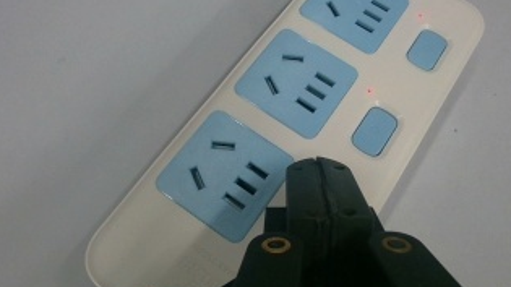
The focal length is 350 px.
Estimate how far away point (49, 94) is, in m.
0.153
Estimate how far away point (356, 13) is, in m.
0.139
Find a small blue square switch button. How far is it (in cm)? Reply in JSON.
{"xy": [377, 128], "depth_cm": 12.6}
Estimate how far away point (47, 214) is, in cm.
13.8
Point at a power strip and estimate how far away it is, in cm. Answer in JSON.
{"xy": [333, 91], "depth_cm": 12.8}
